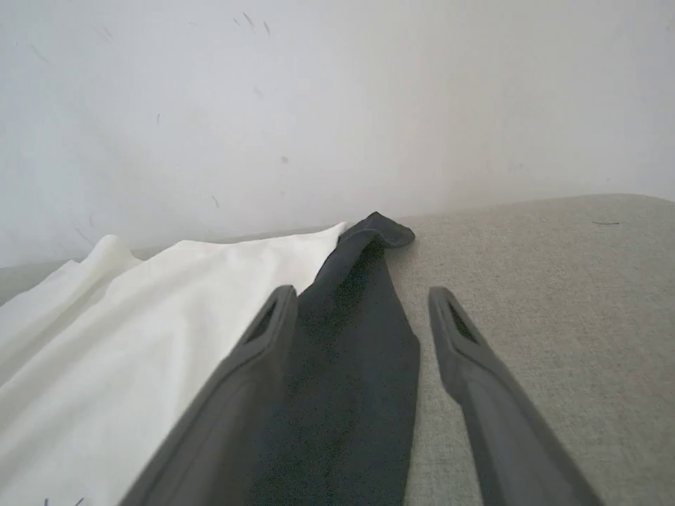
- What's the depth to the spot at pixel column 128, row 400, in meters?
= 0.21
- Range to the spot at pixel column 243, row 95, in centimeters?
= 43
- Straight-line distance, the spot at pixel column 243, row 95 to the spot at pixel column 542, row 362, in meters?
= 0.42
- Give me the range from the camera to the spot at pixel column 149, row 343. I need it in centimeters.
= 25
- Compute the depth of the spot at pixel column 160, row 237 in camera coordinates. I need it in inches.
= 23
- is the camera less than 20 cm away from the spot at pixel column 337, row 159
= No
